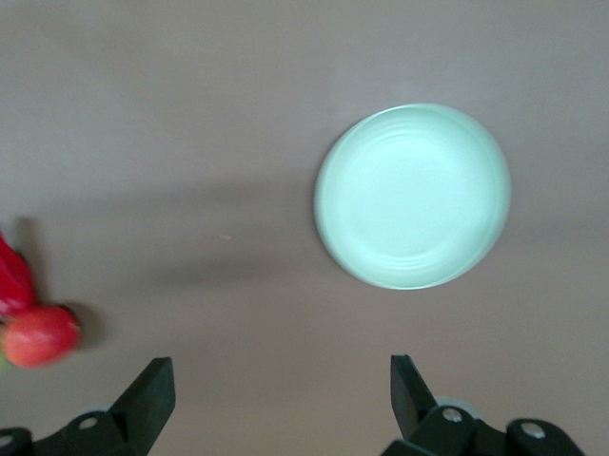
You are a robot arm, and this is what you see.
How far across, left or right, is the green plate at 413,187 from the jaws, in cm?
right 14.7cm

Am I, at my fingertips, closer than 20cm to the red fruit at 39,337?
no

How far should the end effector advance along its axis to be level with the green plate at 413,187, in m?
0.306m

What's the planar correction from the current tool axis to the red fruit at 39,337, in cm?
left 31.8cm; down 10.8cm

